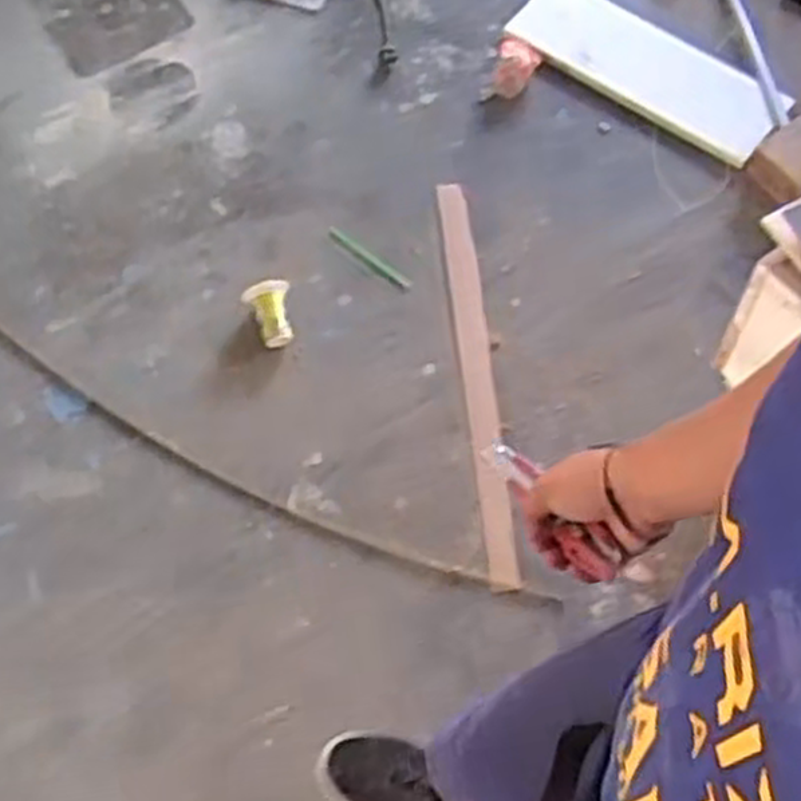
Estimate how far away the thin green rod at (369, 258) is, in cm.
169.6
